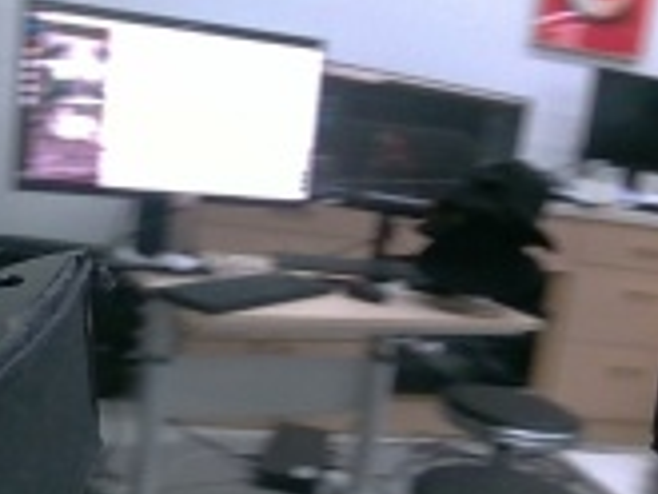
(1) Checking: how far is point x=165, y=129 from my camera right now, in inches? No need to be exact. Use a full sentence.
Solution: Seen from the camera, point x=165, y=129 lies at a depth of 69 in.
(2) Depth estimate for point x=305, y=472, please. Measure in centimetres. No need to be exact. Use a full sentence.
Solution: The z-distance from the camera to point x=305, y=472 is 239 cm.
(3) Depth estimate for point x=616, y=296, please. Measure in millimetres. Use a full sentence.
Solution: Measured from the camera, point x=616, y=296 is 3109 mm away.
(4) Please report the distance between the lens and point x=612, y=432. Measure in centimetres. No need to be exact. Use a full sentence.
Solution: From the lens, point x=612, y=432 is about 317 cm away.
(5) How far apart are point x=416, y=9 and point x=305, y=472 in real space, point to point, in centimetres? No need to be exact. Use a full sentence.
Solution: In the real scene, point x=416, y=9 and point x=305, y=472 are separated by 190 cm, point to point.
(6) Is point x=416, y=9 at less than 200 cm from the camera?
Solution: No
